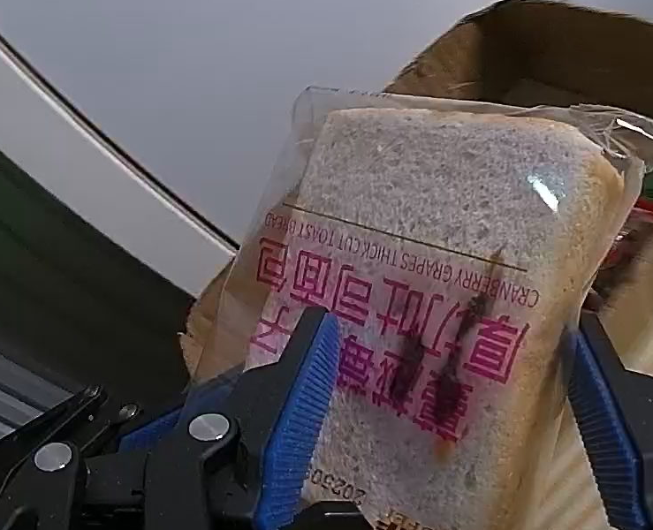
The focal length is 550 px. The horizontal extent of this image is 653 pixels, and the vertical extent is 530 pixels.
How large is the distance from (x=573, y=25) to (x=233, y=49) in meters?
0.183

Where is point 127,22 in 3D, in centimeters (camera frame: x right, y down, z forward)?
(-10.8, -11.8, 24.9)

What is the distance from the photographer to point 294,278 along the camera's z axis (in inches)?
5.39

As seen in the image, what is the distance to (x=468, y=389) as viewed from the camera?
0.106 metres

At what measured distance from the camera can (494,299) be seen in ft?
0.344

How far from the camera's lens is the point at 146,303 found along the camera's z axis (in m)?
0.476

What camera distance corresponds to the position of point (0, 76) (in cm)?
22.7

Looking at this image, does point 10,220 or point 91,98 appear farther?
point 10,220

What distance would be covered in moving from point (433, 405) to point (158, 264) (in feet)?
0.793

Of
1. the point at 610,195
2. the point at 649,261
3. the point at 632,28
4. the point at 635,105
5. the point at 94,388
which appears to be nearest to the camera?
the point at 610,195

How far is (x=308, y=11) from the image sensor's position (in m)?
0.289

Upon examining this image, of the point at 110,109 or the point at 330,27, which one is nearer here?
the point at 110,109

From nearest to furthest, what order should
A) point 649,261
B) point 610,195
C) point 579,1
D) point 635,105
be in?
1. point 610,195
2. point 649,261
3. point 635,105
4. point 579,1

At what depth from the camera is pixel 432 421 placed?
0.110 metres

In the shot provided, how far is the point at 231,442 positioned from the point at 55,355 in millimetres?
463

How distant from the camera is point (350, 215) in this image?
128mm

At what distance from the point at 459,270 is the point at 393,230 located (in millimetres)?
18

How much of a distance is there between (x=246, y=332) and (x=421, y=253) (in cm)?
5.7

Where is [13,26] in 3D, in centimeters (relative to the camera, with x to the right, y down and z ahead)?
(-16.4, -10.8, 22.3)

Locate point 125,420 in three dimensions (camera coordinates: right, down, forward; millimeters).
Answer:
(-63, 49, 156)

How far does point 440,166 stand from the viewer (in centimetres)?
11.7

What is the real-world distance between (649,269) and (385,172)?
10.0 cm

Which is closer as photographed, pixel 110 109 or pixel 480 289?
pixel 480 289
